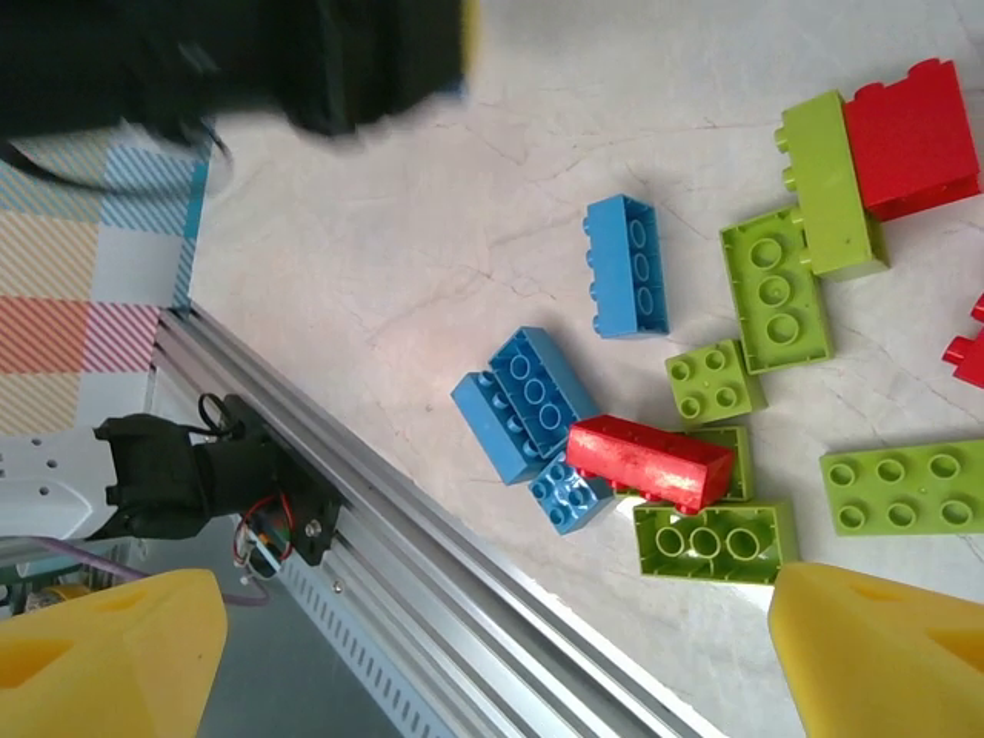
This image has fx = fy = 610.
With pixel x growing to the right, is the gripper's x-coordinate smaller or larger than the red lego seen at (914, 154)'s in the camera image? smaller
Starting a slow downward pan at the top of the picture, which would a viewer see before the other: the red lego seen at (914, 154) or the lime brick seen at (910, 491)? the red lego
